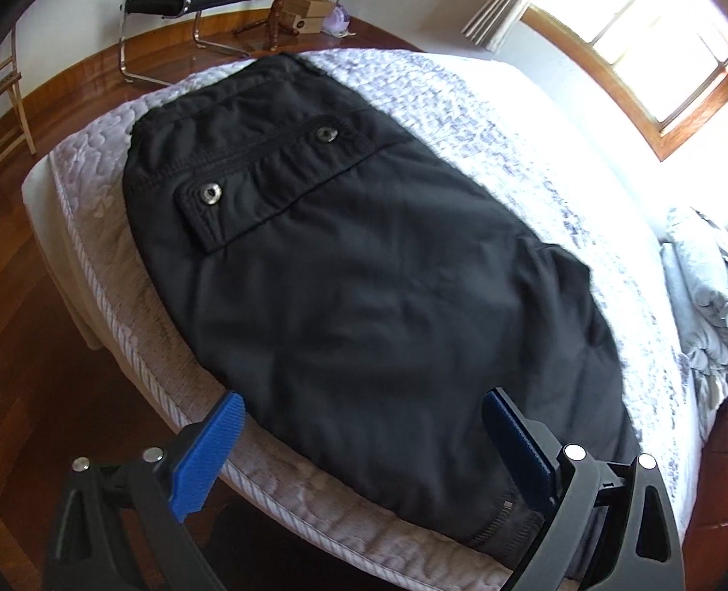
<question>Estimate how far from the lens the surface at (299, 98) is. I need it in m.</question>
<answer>Around 0.174 meters.</answer>
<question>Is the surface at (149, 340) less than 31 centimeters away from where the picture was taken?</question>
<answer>Yes.</answer>
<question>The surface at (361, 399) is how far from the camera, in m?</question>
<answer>Around 0.141 meters.</answer>
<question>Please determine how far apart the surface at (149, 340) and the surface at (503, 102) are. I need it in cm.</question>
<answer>Around 93.7 centimeters.</answer>
